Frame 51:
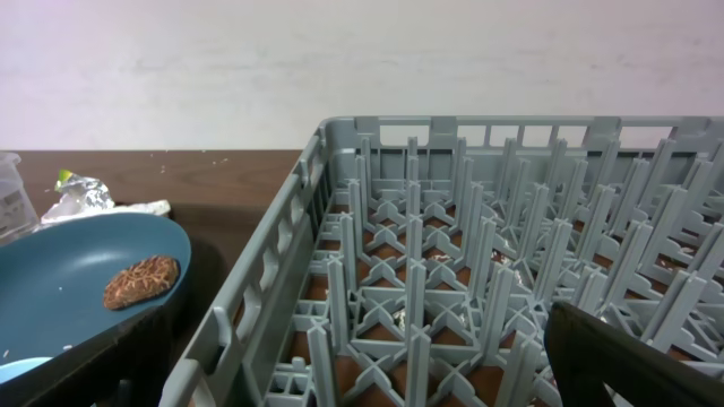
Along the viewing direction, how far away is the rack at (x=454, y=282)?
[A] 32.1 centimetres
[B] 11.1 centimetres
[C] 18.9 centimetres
[A] 32.1 centimetres
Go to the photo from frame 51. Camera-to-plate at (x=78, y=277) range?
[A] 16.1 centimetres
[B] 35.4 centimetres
[B] 35.4 centimetres
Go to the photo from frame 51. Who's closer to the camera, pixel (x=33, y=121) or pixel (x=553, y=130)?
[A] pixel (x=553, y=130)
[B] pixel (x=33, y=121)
[A] pixel (x=553, y=130)
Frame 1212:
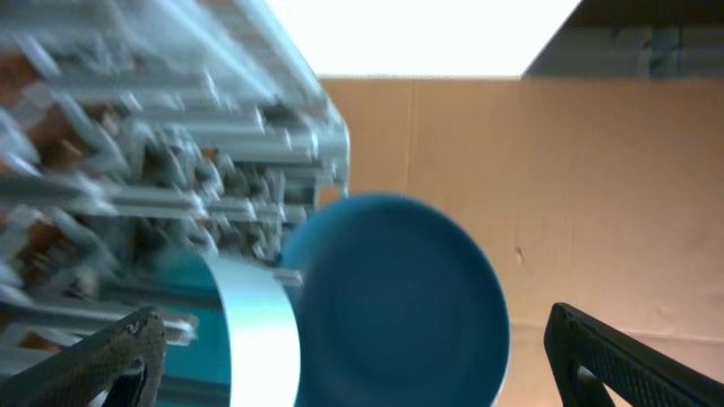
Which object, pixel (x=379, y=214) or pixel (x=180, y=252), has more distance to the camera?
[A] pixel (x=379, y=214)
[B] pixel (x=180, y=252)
[A] pixel (x=379, y=214)
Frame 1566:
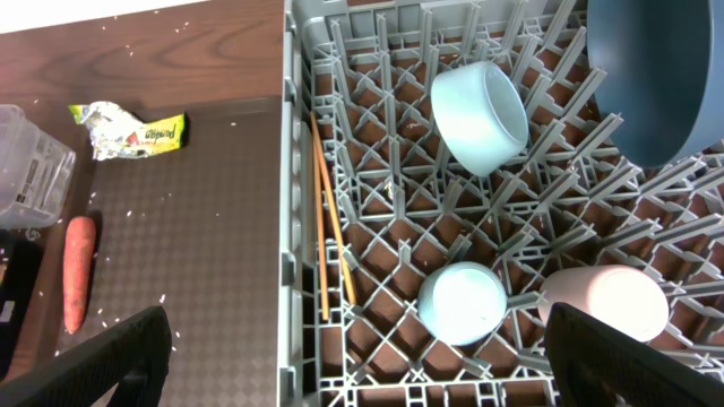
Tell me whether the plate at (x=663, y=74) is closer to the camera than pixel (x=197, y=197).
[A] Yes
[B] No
[A] Yes
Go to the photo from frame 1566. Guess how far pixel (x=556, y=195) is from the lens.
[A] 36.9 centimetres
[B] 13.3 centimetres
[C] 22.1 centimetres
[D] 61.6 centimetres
[A] 36.9 centimetres
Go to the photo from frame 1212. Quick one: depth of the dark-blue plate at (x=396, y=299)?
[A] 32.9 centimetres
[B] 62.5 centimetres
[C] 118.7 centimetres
[A] 32.9 centimetres
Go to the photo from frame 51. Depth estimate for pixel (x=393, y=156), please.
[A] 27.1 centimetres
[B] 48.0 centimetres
[B] 48.0 centimetres
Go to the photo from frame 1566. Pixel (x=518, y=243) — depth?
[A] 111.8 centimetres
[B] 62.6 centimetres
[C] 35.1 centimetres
[C] 35.1 centimetres
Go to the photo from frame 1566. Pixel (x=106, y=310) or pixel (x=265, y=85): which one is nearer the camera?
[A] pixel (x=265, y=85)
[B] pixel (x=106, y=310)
[B] pixel (x=106, y=310)
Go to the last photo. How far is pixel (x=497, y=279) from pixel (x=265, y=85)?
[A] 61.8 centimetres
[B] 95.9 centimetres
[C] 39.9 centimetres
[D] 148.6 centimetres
[C] 39.9 centimetres
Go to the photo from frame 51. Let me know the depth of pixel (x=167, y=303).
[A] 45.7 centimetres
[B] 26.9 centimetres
[B] 26.9 centimetres
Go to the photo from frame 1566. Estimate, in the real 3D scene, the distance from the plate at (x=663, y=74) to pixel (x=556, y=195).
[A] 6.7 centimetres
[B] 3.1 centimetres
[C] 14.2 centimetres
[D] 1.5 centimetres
[C] 14.2 centimetres
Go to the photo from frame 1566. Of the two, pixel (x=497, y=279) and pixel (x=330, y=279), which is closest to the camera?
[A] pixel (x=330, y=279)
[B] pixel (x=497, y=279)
[B] pixel (x=497, y=279)
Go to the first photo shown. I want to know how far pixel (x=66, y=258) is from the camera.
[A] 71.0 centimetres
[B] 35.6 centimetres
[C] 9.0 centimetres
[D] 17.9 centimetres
[B] 35.6 centimetres
